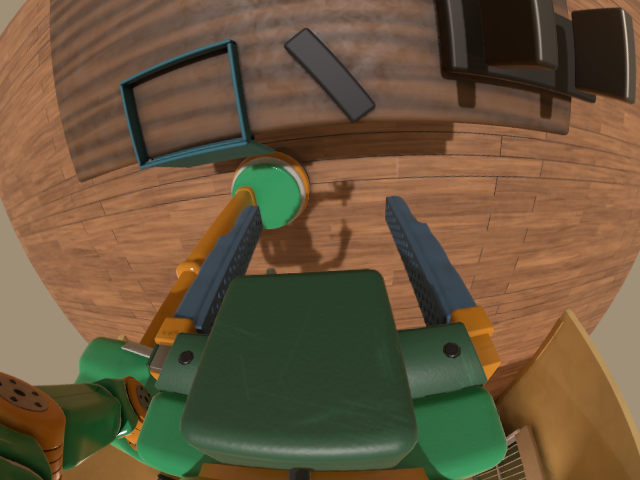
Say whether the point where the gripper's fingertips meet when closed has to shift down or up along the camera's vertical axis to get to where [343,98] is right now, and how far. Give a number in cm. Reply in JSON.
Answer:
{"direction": "up", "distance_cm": 22.2}

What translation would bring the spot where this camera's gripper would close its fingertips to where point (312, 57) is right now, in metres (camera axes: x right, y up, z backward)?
(-0.014, 0.285, -0.196)

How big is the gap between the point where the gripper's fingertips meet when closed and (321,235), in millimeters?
1426

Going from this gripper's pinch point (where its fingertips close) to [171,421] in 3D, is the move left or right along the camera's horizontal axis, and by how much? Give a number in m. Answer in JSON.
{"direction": "left", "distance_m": 0.034}

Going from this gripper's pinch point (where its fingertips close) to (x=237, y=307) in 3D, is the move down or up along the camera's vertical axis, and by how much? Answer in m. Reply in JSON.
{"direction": "down", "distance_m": 0.030}

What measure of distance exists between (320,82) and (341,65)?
1.84 inches

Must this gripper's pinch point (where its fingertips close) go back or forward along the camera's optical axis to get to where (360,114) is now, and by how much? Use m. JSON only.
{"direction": "forward", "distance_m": 0.247}

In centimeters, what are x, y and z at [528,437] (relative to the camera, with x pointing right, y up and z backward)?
(274.1, -259.6, -195.8)

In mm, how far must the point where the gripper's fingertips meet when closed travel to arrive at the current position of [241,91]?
365

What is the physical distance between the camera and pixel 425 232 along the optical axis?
0.393 feet

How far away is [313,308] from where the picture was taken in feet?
0.140

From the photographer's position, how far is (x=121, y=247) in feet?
5.641

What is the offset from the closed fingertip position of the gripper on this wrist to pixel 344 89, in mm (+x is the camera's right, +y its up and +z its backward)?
(39, 236, -224)

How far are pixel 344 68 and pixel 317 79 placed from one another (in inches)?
1.95

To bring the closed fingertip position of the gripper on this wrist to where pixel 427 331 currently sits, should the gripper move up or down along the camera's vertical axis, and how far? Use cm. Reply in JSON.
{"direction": "down", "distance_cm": 4.1}

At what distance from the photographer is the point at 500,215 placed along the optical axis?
1.457 meters

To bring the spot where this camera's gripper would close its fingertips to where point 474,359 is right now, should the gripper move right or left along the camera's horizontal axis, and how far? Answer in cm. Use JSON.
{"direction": "right", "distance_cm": 3.5}

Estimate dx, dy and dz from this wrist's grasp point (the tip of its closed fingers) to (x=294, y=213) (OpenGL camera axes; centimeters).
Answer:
(-12.8, 11.4, -112.9)

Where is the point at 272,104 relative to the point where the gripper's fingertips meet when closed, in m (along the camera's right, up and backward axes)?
(-0.088, 0.227, -0.259)

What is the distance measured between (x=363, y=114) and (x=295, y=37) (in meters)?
0.180
